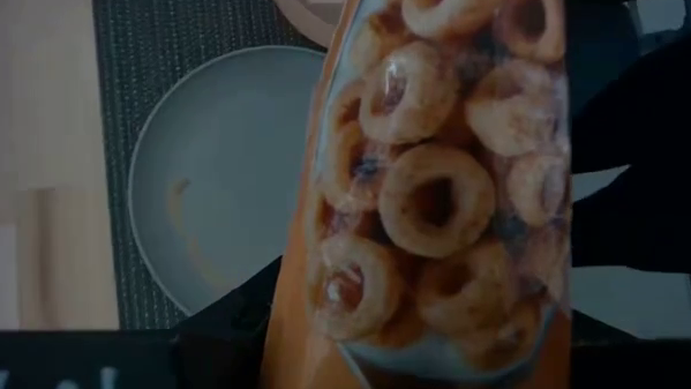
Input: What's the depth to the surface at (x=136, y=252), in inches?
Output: Around 11.7 in.
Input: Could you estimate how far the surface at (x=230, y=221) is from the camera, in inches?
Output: Around 12.8 in.
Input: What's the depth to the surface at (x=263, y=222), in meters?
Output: Around 0.334 m.
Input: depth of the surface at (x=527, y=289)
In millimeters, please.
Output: Around 52 mm.
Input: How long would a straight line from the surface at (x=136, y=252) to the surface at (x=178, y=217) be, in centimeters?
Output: Around 4.1 cm.
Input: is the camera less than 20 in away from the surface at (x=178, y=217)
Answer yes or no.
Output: Yes.
